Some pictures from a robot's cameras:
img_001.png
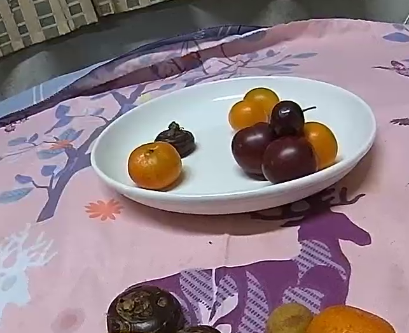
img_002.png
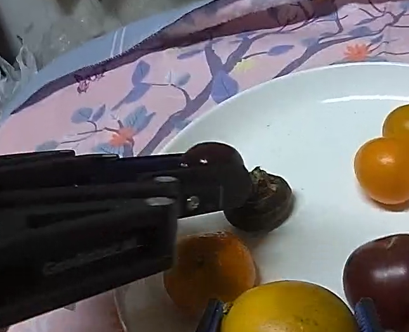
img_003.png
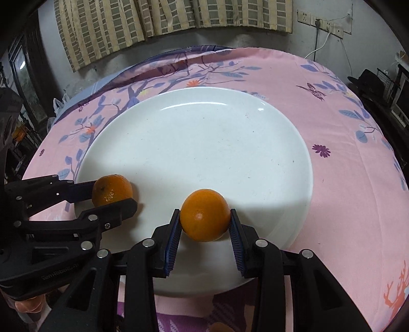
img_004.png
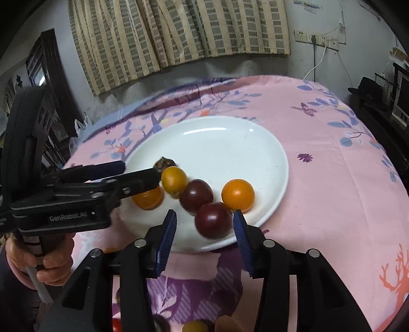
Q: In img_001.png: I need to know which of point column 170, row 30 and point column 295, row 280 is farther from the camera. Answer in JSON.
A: {"answer": "point column 170, row 30"}
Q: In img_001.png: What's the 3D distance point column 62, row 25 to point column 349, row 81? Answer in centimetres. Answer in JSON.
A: {"answer_cm": 85.3}
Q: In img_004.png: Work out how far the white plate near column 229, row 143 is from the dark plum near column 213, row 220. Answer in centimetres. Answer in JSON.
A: {"answer_cm": 16.4}
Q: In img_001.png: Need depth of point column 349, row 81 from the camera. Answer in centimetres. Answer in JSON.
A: {"answer_cm": 48.6}
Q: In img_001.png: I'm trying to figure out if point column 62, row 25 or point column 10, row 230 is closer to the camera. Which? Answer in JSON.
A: {"answer": "point column 10, row 230"}
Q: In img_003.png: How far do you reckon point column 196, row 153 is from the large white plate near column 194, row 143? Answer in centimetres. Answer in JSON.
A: {"answer_cm": 1.7}
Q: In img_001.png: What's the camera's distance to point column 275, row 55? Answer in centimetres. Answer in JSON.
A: {"answer_cm": 64.4}
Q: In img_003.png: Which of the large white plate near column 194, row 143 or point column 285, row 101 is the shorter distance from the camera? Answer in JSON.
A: {"answer": "large white plate near column 194, row 143"}
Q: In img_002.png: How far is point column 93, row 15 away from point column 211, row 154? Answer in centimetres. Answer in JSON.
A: {"answer_cm": 125.4}
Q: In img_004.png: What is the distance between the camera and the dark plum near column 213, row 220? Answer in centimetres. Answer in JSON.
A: {"answer_cm": 14.5}
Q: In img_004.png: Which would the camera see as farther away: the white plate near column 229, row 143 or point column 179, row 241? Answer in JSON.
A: {"answer": "white plate near column 229, row 143"}
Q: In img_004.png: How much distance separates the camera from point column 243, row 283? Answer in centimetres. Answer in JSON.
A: {"answer_cm": 12.9}
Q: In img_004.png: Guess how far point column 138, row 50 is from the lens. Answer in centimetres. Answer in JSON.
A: {"answer_cm": 65.1}
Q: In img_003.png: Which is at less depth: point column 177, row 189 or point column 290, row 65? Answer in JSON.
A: {"answer": "point column 177, row 189"}
